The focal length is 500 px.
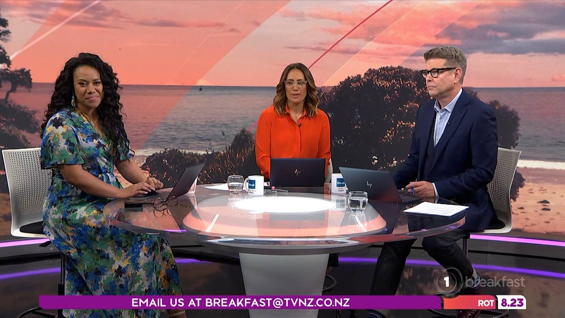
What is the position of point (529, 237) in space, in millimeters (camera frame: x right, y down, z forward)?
(2392, 759, 4871)

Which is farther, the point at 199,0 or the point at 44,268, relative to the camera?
the point at 199,0

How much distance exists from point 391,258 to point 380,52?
3.10 metres

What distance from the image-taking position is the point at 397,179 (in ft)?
11.0

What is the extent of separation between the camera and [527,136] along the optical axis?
4969 millimetres

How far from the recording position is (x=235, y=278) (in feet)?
13.0

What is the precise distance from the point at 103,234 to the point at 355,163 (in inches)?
130

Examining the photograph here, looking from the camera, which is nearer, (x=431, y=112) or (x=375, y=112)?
(x=431, y=112)

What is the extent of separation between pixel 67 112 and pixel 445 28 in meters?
3.82

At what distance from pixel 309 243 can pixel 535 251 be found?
3.80m

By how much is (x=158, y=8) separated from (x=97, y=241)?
3154 millimetres

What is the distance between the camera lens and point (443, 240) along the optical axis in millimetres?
2695

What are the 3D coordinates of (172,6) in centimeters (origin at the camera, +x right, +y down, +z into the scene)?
(-111, -153, 505)

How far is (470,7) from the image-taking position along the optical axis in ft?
16.3

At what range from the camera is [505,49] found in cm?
498

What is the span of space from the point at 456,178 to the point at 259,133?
1526 millimetres

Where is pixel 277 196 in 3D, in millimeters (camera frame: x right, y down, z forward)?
(-24, 199, 2633)

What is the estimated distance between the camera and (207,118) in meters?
5.32

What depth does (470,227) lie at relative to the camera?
2.86 meters

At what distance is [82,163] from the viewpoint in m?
2.65

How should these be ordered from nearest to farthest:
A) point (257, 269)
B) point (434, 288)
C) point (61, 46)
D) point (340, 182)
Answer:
point (257, 269) → point (340, 182) → point (434, 288) → point (61, 46)

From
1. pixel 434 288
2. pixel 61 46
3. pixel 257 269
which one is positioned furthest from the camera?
pixel 61 46

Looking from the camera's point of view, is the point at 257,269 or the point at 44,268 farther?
the point at 44,268
